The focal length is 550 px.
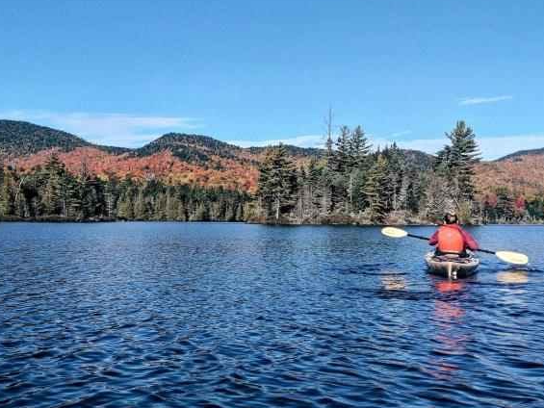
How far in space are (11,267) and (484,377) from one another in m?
32.9

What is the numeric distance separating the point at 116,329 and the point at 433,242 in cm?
2177

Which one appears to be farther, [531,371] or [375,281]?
[375,281]

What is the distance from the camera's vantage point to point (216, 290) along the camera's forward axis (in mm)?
28348

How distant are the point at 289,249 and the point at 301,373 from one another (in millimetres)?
45179

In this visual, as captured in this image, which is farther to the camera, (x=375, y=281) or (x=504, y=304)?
(x=375, y=281)

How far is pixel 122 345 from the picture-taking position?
1611cm

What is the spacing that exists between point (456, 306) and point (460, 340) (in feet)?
21.7

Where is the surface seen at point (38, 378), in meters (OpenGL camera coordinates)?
(-5.59, -4.18, -12.81)

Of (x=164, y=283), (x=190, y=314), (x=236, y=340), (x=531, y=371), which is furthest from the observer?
(x=164, y=283)

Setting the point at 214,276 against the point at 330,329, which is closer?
the point at 330,329

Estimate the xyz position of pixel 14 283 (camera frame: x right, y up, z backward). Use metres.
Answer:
(-13.96, -4.33, -29.16)

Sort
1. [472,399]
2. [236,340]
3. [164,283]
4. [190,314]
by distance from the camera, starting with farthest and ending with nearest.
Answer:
[164,283] > [190,314] > [236,340] > [472,399]

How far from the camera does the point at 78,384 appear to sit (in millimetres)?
12434

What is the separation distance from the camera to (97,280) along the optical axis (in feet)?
102

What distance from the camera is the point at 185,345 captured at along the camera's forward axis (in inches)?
640

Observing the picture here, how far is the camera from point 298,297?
26.2 metres

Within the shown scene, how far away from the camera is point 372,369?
1417cm

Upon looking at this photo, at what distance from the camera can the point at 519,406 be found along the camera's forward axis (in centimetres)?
1158

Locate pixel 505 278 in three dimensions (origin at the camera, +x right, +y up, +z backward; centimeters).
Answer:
(1399, -452, -3429)

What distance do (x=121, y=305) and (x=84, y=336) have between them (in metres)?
5.92

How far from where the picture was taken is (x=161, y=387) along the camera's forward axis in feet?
40.5

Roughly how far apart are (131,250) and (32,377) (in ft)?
140
